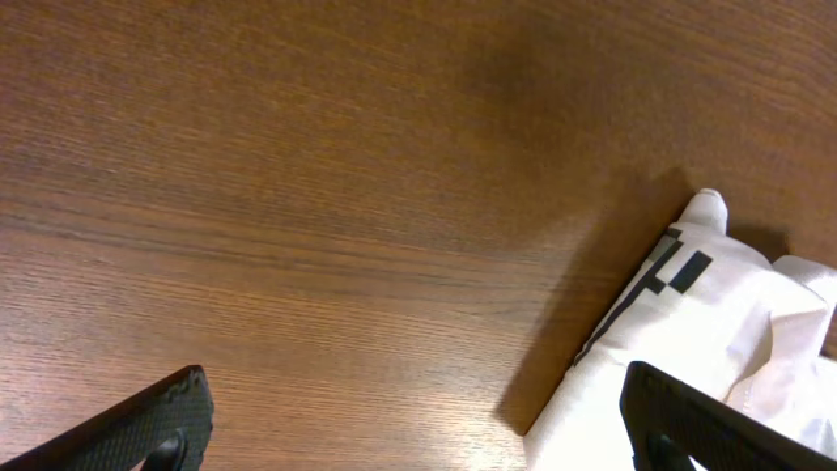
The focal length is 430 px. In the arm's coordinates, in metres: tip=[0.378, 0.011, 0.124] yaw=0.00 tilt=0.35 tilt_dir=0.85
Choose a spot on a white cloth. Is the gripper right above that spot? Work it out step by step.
White cloth: pixel (719, 314)
Going straight down, the gripper lands at: (357, 251)
Offset right in the picture ≈ 0.220 m
Offset up in the picture ≈ -0.045 m
Picture right, in the arm's axes = (cos(yaw), sin(yaw)) = (cos(0.00), sin(0.00)) = (1.000, 0.000)
Picture up, in the arm's axes = (-sin(yaw), cos(yaw)) = (0.000, 1.000)
Move = offset right * picture right + offset up * picture up = 0.220 * (1.000, 0.000) + (-0.045) * (0.000, 1.000) = (0.220, -0.045) m
New position = tip + move = (0.378, 0.011) + (0.220, -0.045) = (0.598, -0.034) m
Distance to move = sqrt(0.220^2 + (-0.045)^2) = 0.225 m
Lined up (within 0.02 m)? 0.225 >= 0.02, so no
